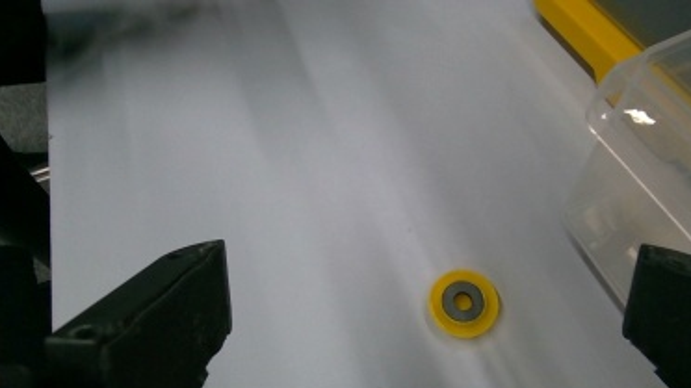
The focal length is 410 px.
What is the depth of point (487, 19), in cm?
26.1
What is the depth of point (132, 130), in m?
0.24
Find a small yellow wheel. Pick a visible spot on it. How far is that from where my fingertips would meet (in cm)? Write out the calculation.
Where the fingertips would meet: at (417, 246), depth: about 11.2 cm
Small yellow wheel: at (463, 307), depth: about 17.5 cm
Forward = object depth - fingertip depth = 17.5 - 11.2 = 6.3 cm
Right of the fingertips: about 2.5 cm
Down from the fingertips: about 3.0 cm
Straight-line distance = sqrt(forward^2 + right^2 + down^2) = sqrt(6.3^2 + 2.5^2 + 3.0^2) = 7.4 cm
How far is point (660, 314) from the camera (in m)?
0.07
